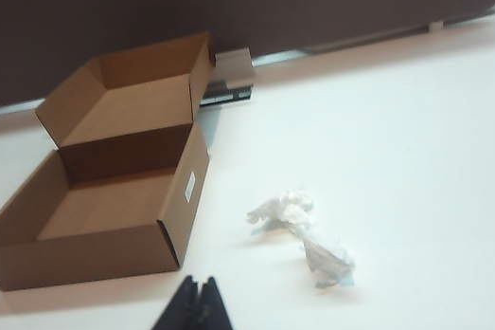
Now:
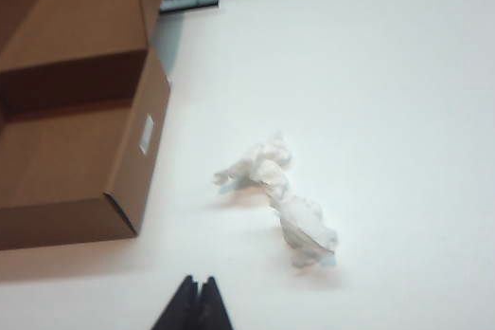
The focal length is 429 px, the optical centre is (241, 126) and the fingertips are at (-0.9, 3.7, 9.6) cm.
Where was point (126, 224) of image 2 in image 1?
[172, 254]
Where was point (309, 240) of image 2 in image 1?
[328, 255]
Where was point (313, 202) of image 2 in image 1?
[333, 233]
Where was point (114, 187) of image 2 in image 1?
[165, 217]
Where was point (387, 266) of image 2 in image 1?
[399, 283]
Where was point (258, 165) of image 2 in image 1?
[284, 207]
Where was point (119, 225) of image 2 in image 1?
[166, 255]
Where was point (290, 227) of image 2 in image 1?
[312, 246]
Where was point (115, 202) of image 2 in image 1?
[165, 229]
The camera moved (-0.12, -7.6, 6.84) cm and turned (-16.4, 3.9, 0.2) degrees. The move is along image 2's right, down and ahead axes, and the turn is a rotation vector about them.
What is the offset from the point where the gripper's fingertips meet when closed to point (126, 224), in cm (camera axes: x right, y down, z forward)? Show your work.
Same point in image 1: (172, 254)
Lens distortion: small
With the camera's turn undone = (172, 254) rotated by (16.4, -3.9, -0.2) degrees = (145, 129)
Parallax in y = 129 - 224 = -95 px
Pixels from centre = 129 - 126 = 3 px
Depth = (focal length * move down - pixels from centre * move ahead) / parallax = (429 * (-7.6) - 3 * 6.84) / (-95) = (-3260.4 - 20.52) / (-95) = -3280.92 / (-95) = 34.5 cm
Right of the camera = (x - centre x) * depth / focal length = (126 - 241) * 34.5 / 429 = -9.2 cm
Down from the camera = (y - centre y) * depth / focal length = (224 - 126) * 34.5 / 429 = 7.9 cm
Offset = (right, down, depth) - fingertips = (-9.2, 7.9, 34.5) - (-0.9, 3.7, 9.6) = (-8.3, 4.2, 24.9) cm
Between the fingers? no
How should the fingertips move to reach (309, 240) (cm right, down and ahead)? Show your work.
Same point in image 1: (328, 255)
Lens distortion: small
With the camera's turn undone = (328, 255) rotated by (16.4, -3.9, -0.2) degrees = (295, 128)
Parallax in y = 128 - 240 = -112 px
Pixels from centre = 128 - 126 = 2 px
Depth = (focal length * move down - pixels from centre * move ahead) / parallax = (429 * (-7.6) - 2 * 6.84) / (-112) = (-3260.4 - 13.68) / (-112) = -3274.08 / (-112) = 29.2 cm
Right of the camera = (x - centre x) * depth / focal length = (309 - 241) * 29.2 / 429 = 4.6 cm
Down from the camera = (y - centre y) * depth / focal length = (240 - 126) * 29.2 / 429 = 7.8 cm
Offset = (right, down, depth) - fingertips = (4.6, 7.8, 29.2) - (-0.9, 3.7, 9.6) = (5.5, 4.1, 19.6) cm
Between the fingers? no
